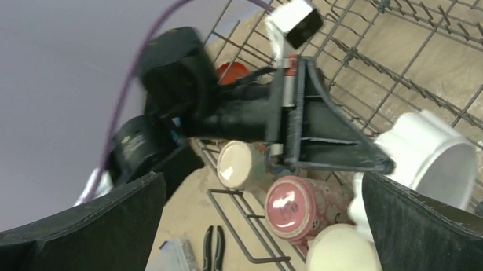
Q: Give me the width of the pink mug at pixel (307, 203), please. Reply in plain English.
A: The real-world width of the pink mug at pixel (307, 203) is close to 12.6 centimetres.
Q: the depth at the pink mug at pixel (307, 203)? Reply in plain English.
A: The range from the camera to the pink mug at pixel (307, 203) is 44.9 centimetres.
